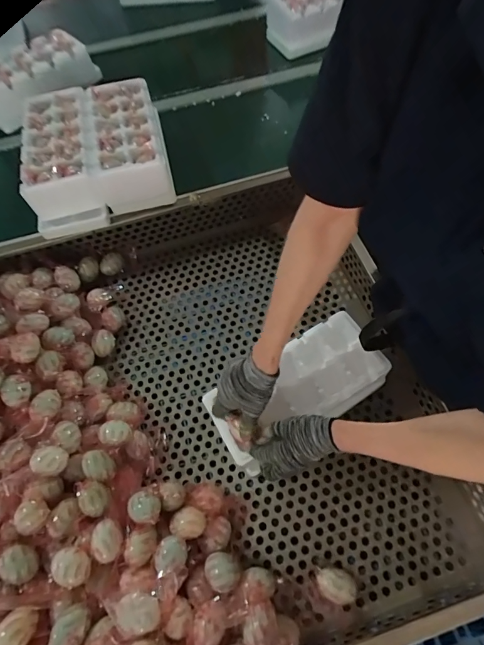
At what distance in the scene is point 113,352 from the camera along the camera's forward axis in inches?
30.14

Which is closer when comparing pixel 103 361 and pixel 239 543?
pixel 239 543

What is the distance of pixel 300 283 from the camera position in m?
0.442

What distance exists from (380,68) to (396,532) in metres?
0.658

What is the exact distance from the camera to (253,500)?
632mm

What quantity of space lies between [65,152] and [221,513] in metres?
0.728

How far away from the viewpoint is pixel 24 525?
1.729ft

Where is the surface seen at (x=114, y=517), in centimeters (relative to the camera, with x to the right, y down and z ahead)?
(-20.0, 30.7, 56.7)

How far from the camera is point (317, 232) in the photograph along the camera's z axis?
16.39 inches

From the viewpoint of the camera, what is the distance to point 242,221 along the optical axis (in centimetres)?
90.9

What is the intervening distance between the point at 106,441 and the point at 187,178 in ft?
2.664

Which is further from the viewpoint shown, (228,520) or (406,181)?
(228,520)

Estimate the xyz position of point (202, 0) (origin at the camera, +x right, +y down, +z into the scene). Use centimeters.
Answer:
(-12.4, -100.3, 112.5)

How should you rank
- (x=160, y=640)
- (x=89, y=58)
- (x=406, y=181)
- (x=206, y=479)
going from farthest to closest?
(x=89, y=58) → (x=206, y=479) → (x=160, y=640) → (x=406, y=181)

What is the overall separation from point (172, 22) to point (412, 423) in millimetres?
1341

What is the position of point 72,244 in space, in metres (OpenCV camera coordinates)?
(-0.364, -0.167, 0.774)

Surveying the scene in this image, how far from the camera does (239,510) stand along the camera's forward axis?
617mm

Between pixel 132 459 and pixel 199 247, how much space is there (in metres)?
0.511

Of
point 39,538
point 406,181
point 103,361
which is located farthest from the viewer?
point 103,361

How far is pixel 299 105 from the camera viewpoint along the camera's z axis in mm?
895

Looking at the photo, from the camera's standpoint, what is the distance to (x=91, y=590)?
511 mm

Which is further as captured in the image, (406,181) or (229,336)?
(229,336)

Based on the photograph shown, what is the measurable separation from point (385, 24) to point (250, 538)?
0.670m
